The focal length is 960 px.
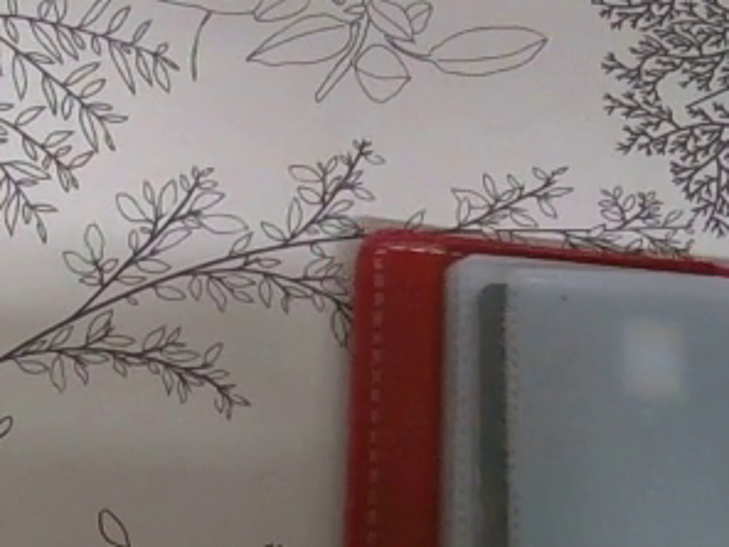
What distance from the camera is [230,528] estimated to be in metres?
0.137

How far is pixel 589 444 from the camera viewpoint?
14.4cm

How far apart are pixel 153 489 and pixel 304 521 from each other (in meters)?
0.023

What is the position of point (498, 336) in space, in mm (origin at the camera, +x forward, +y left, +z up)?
(147, -19, -10)

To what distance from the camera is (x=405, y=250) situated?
150 millimetres

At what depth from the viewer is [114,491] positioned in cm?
13.4

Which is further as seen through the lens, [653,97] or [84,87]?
[653,97]

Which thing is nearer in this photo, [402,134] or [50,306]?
[50,306]

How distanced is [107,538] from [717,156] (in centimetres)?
11.9

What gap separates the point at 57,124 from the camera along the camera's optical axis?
0.482 feet

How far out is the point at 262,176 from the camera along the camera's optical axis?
15.3cm

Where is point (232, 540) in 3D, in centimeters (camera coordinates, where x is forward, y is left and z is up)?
(13.7, 1.9, -3.9)

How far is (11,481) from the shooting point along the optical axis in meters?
0.131

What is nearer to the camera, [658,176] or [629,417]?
[629,417]

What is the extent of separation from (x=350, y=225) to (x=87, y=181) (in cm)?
4.2

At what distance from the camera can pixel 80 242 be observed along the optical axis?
143 millimetres

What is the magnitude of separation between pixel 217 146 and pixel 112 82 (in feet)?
0.064

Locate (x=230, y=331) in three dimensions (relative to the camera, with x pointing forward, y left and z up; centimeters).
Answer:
(14.5, 2.0, -0.9)

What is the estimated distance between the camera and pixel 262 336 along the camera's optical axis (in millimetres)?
146

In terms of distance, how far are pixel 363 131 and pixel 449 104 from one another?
0.051ft

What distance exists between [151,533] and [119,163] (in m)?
0.057
